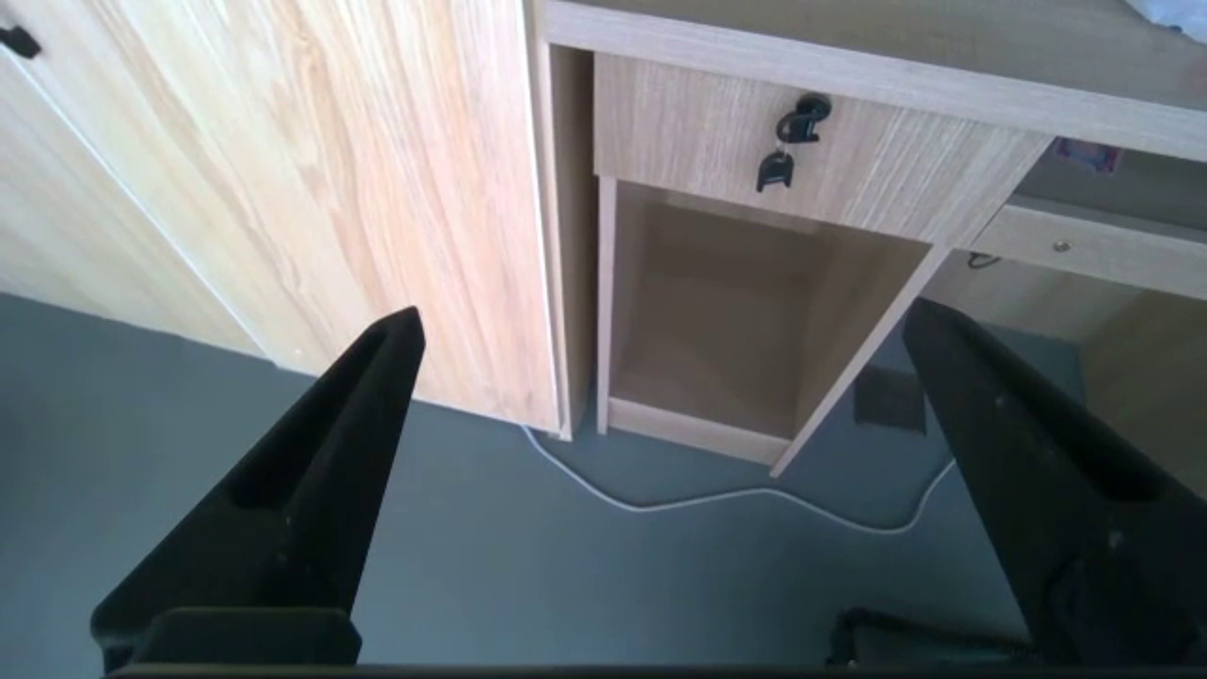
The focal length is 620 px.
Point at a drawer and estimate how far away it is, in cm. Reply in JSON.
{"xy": [908, 172], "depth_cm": 44.2}
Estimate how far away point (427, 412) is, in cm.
103.5
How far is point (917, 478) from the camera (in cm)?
100.6
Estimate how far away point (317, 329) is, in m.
0.80
